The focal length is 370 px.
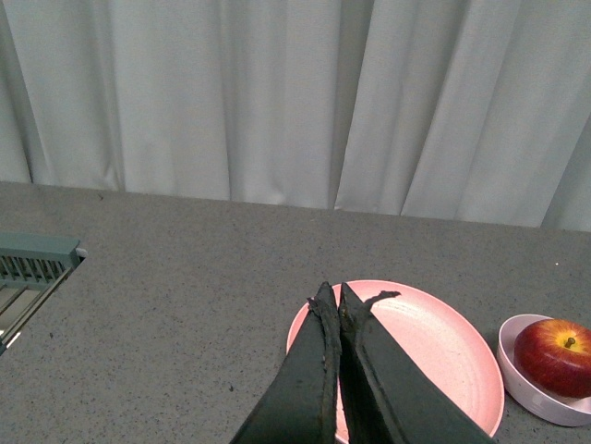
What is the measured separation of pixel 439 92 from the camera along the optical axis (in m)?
0.581

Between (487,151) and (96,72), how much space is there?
0.679 metres

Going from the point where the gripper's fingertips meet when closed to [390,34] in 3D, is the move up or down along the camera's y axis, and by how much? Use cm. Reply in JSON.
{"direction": "up", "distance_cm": 29.5}

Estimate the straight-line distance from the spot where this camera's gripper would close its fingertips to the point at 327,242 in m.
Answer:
0.512

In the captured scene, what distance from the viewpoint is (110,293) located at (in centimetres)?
49.3

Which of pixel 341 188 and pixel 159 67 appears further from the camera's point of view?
pixel 341 188

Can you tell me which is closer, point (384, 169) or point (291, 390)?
point (291, 390)

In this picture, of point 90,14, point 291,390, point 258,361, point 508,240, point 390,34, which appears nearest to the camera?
point 291,390

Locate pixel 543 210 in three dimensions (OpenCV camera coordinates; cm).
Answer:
(46.4, -3.2, 68.1)

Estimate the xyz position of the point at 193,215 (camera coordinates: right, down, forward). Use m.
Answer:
(-0.183, -0.023, 0.665)

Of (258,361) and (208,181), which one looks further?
(208,181)

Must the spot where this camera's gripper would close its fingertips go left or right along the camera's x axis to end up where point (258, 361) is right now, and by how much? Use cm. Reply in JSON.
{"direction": "left", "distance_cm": 5.2}

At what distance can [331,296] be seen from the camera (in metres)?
0.091

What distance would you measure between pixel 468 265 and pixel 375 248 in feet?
0.491

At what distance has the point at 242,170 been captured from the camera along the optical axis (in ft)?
2.253

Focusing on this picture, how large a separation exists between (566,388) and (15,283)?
0.760 m

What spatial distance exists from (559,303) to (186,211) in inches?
24.18

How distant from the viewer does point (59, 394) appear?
0.373 m

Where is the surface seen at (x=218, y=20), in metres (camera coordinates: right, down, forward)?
(-0.115, -0.311, 0.551)

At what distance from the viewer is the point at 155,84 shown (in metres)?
0.607

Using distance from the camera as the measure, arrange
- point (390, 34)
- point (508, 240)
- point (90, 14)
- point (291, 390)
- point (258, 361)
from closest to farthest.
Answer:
point (291, 390) → point (258, 361) → point (390, 34) → point (90, 14) → point (508, 240)

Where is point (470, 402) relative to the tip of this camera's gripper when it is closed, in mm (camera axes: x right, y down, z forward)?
(170, 161, 272)

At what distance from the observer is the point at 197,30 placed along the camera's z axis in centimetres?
55.4

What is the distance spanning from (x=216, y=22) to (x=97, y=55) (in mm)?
217

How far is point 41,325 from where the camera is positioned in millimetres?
445

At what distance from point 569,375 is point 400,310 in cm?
18.2

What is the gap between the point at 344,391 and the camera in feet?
0.283
